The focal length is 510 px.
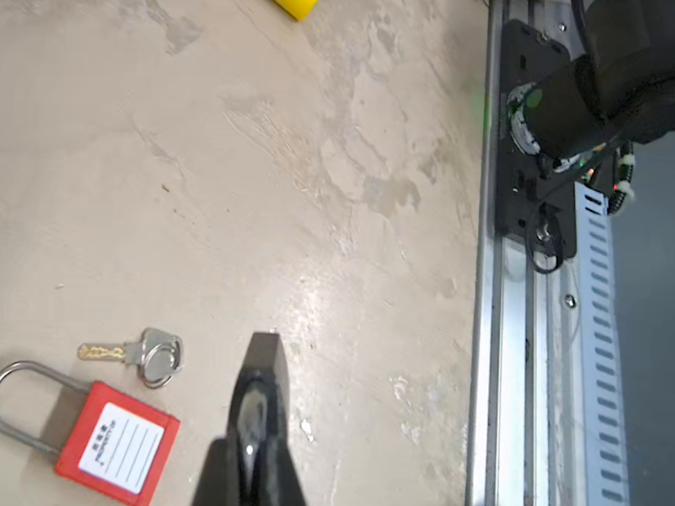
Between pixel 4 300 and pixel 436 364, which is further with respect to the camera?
pixel 436 364

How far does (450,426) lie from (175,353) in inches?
7.07

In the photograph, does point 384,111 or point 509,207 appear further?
point 509,207

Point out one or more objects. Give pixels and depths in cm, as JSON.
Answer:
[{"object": "red padlock", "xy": [118, 452], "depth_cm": 23.4}, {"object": "key", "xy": [137, 355], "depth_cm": 26.2}]

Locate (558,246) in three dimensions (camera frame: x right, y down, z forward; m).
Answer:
(0.157, -0.008, 0.412)

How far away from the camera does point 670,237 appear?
50.9 centimetres

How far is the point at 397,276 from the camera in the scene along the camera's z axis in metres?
0.36

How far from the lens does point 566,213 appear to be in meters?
0.44

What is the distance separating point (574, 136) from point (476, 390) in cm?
18.7

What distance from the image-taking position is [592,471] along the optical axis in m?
0.40

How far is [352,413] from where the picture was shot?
32.0 centimetres

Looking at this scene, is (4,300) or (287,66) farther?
(287,66)

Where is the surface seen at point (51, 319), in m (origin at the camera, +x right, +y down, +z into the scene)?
(-0.144, 0.032, 0.246)

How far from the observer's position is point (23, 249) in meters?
0.24

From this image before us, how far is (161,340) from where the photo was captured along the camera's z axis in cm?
27.0

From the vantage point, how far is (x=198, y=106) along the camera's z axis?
30.9 centimetres

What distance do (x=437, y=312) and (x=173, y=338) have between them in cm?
17.9

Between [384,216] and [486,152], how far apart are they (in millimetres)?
121
